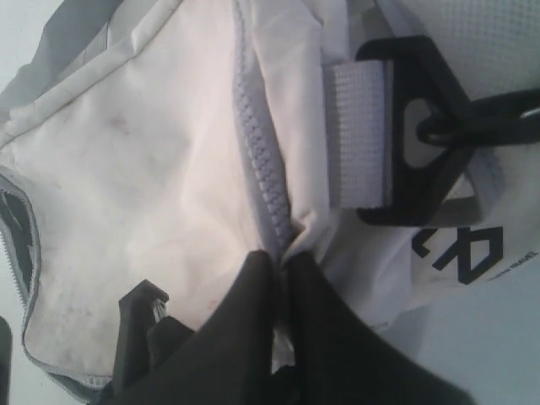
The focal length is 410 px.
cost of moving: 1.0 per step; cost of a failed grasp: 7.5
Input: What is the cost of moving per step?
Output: 1.0 per step
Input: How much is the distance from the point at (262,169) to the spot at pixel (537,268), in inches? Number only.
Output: 6.8
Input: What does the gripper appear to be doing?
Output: It seems to be handling the bag, possibly working at its zipper.
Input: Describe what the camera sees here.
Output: A pale fabric bag with grey zippers and a webbing strap fills most of the view, lying against a plain light background. A black plastic buckle or clip is attached to the strap, and a black printed logo is partly visible on the right. Dark gripper fingers reach in from the bottom edge.
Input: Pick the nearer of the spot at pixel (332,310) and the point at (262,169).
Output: spot at pixel (332,310)
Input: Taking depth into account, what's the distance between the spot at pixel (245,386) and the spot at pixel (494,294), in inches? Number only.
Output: 8.2
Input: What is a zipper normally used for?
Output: It is used to open and close an item such as a bag or a garment.
